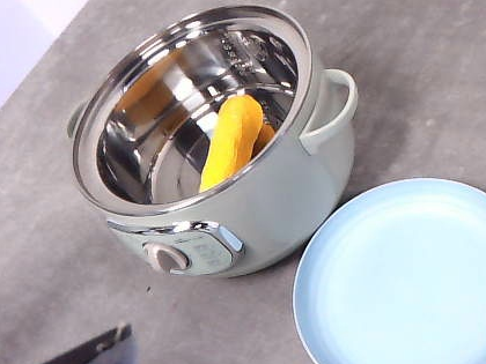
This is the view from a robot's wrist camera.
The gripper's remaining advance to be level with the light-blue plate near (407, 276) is 11 inches.
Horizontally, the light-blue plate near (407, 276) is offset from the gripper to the right.
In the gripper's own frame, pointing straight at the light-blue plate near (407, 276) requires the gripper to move down.
